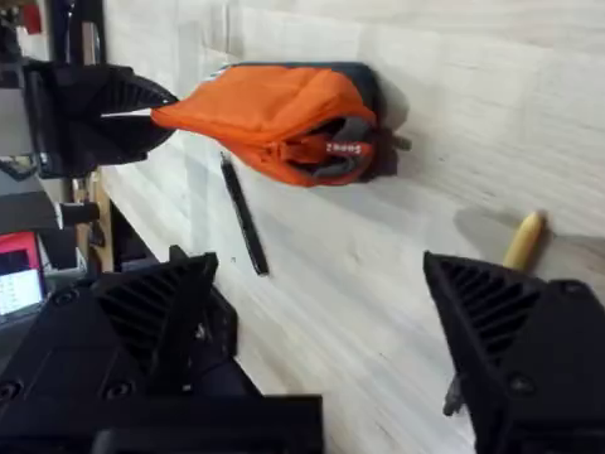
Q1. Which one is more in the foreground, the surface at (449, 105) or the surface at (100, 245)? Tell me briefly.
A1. Pretty sure it's the surface at (449, 105).

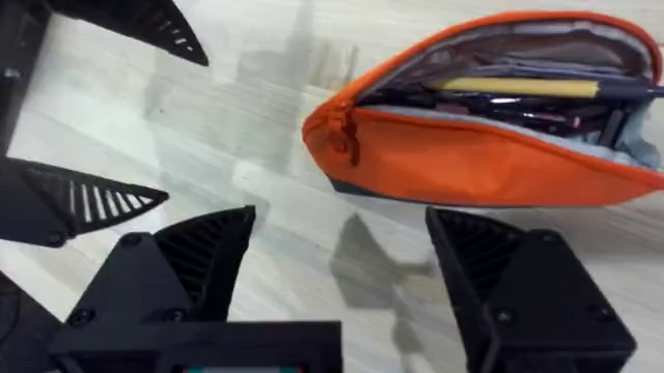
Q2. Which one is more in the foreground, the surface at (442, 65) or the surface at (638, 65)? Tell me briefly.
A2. Pretty sure it's the surface at (638, 65).

